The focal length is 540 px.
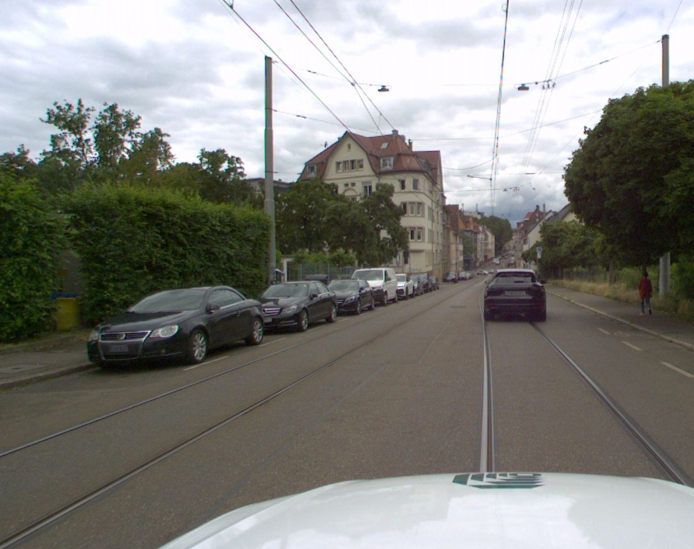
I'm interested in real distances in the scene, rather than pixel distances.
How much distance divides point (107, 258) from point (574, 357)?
1152cm

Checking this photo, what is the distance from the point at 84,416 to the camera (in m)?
7.09

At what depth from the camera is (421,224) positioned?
7208cm

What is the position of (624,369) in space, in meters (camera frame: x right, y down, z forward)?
(4.40, 1.50, 7.84)

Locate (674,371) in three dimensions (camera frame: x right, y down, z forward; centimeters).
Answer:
(505, 152, 748)

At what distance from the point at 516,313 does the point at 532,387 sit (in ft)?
30.1

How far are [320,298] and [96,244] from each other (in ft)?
19.2

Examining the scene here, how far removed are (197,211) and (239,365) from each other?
9343 millimetres

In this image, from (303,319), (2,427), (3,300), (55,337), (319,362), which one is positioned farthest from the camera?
(303,319)

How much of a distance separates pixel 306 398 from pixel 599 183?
11151 millimetres

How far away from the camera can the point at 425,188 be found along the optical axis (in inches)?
2925

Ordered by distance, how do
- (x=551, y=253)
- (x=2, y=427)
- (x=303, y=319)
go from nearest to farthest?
1. (x=2, y=427)
2. (x=303, y=319)
3. (x=551, y=253)

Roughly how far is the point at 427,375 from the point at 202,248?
40.2 feet

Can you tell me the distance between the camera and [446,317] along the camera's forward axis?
18.9 m

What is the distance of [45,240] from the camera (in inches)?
525

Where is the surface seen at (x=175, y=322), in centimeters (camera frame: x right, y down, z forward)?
(-278, 82, 1061)

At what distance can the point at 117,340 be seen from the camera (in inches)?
401

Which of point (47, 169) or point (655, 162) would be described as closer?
point (655, 162)

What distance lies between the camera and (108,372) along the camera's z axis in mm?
10946

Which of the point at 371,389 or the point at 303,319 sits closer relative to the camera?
the point at 371,389

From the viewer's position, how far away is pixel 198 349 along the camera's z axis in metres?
11.0

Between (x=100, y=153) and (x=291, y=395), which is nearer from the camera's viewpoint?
(x=291, y=395)

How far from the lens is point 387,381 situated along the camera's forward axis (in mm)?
7901
